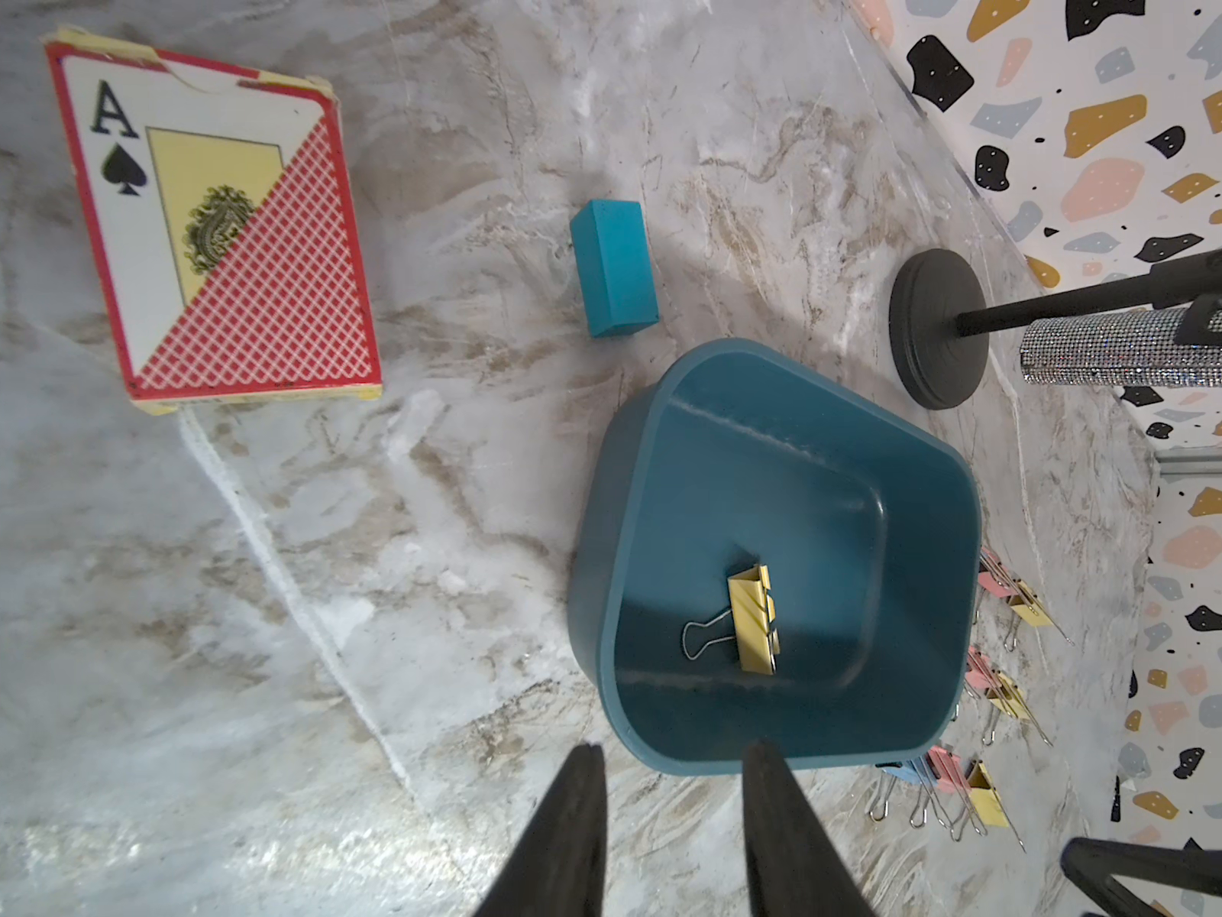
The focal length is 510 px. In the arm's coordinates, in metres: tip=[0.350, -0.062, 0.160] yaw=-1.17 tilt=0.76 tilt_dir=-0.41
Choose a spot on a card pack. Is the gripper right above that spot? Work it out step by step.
Card pack: at (213, 223)
Where the gripper would land: (479, 613)
Error right in the image ≈ -0.083 m
Error up in the image ≈ 0.124 m
Image right, in the arm's axes = (cos(yaw), sin(yaw)) = (cos(-1.17), sin(-1.17)) = (0.390, -0.921)
Image up, in the arm's axes = (-sin(yaw), cos(yaw)) = (0.921, 0.390)
Move = error right · image right + error up · image up = -0.083 · (0.390, -0.921) + 0.124 · (0.921, 0.390) = (0.082, 0.125) m
Target = tip + move = (0.350, -0.062) + (0.082, 0.125) = (0.432, 0.063) m
Length of the move = √(0.082² + 0.125²) = 0.149 m
Lined up (within 0.02 m)? 0.149 ≥ 0.02, so no
